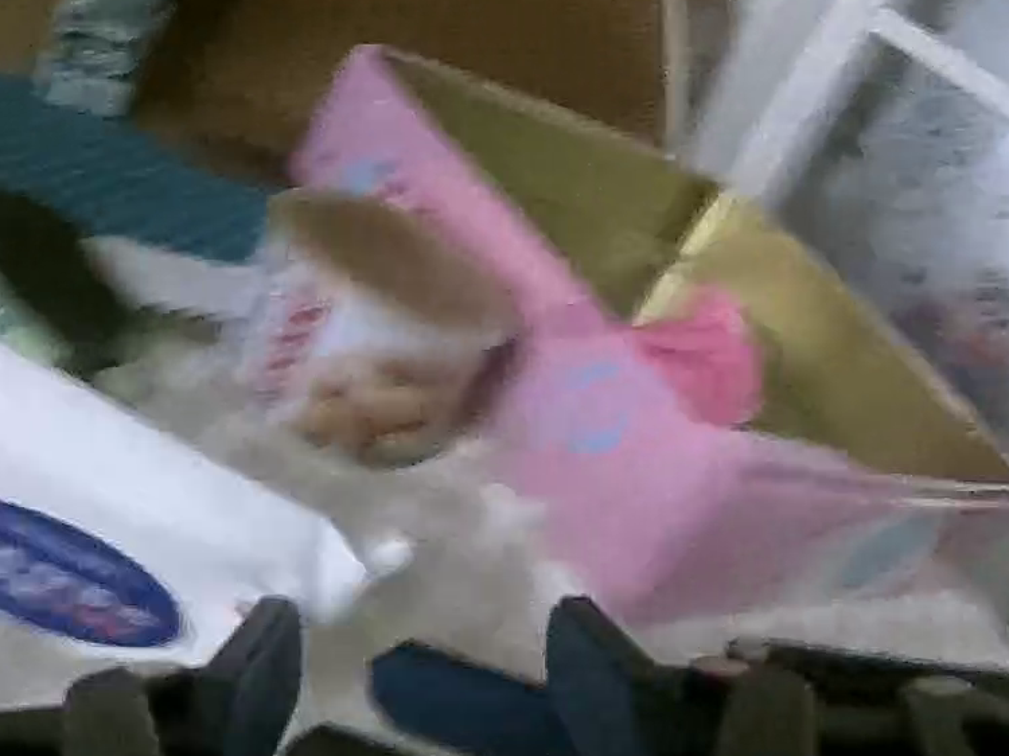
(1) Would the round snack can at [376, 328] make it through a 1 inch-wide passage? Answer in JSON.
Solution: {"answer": false}
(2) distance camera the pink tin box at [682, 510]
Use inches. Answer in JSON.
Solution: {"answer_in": 11.2}
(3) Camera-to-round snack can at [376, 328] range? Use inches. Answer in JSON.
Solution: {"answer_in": 11.3}
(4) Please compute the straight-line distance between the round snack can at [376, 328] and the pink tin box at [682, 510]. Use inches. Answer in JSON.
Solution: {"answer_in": 4.1}
